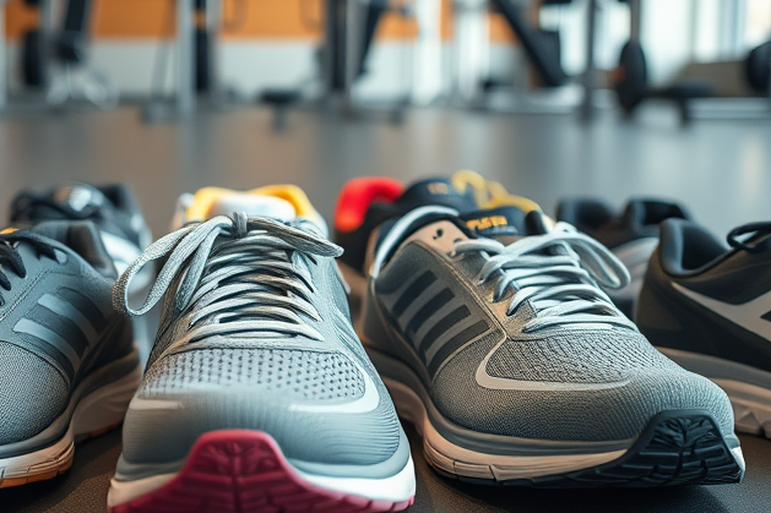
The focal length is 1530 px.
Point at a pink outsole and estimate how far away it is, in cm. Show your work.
Position in the image: (245, 489)
Opposite edges: (115, 506), (413, 498)
Apparent size = √((413 − 115)² + (506 − 498)²) = 298 px
True size ≈ 10.5 cm
Depth = focal length × true size / apparent size = 1530 × 10.5 / 298 = 53.9 cm
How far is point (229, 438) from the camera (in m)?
0.525
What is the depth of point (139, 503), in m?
0.546
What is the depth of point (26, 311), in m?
0.658
